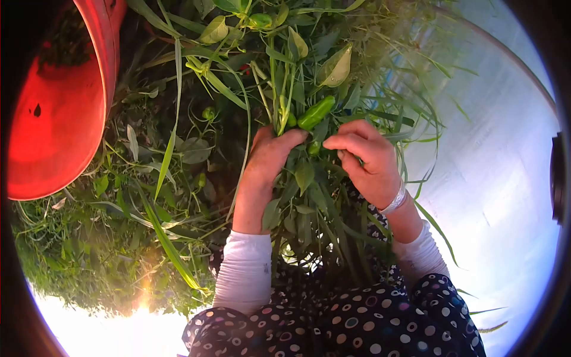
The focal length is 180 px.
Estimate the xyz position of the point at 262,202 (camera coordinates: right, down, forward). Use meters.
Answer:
(-0.034, 0.032, 0.252)

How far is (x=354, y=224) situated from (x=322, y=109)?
251 millimetres

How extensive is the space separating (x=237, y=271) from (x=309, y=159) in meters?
0.20

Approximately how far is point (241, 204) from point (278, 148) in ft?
0.30

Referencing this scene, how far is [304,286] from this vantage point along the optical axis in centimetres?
36.8

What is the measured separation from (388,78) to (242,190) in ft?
1.95

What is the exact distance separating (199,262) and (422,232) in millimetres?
402

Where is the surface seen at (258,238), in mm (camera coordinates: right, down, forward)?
(-40, 85, 252)

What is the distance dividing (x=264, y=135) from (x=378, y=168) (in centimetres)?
15.4

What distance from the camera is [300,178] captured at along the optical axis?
0.24m

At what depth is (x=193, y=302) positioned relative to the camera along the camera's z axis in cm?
38.0

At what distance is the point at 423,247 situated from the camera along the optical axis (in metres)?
0.21

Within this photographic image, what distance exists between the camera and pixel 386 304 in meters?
0.14

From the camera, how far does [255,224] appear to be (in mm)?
249

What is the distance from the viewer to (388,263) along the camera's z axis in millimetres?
309

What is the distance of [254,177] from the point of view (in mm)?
232

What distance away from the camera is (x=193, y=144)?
27.8 cm

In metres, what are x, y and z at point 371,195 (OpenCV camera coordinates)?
(0.108, 0.021, 0.216)
